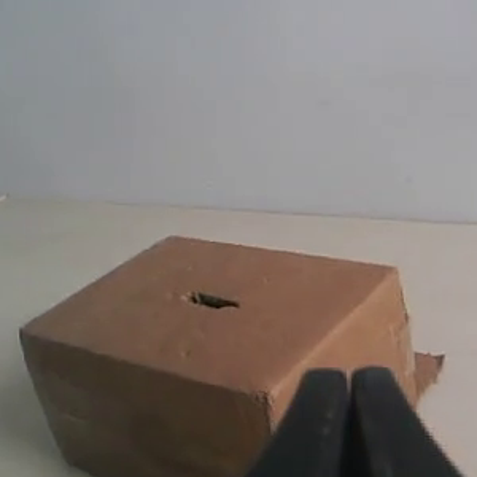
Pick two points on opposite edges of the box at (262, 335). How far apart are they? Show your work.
Real size ≈ 24.9 cm
Opposite edges: (59, 449), (388, 265)
Size in the image = √((388 − 59)² + (449 − 265)²) = 377 px
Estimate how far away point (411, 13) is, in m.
0.70
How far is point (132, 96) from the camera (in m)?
0.90
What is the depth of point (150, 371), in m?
0.42
